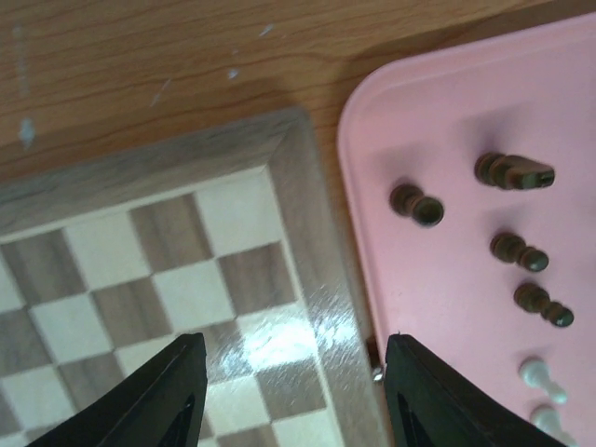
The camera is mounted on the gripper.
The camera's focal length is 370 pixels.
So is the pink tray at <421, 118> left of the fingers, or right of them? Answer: Right, I think.
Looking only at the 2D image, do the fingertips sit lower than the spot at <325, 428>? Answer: No.
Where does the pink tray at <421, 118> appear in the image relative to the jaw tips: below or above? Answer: In the image, the pink tray at <421, 118> is above the jaw tips.
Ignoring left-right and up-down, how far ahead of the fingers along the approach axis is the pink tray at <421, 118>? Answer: 0.107 meters.
